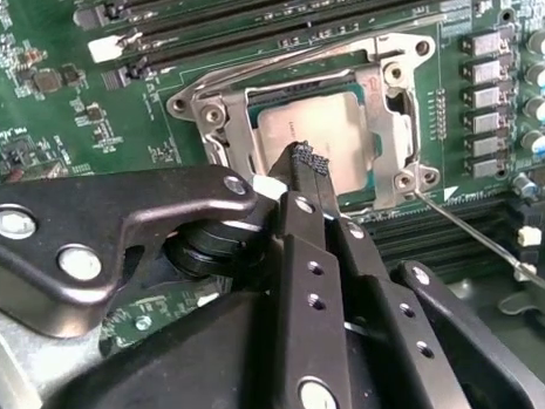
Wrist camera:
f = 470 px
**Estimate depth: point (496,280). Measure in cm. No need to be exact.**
23

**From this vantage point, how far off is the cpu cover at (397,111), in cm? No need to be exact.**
18

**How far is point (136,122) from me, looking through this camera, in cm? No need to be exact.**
18

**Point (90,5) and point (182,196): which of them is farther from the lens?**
point (90,5)

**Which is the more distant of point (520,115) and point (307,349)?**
point (520,115)

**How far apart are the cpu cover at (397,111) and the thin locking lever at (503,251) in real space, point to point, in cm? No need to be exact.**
9

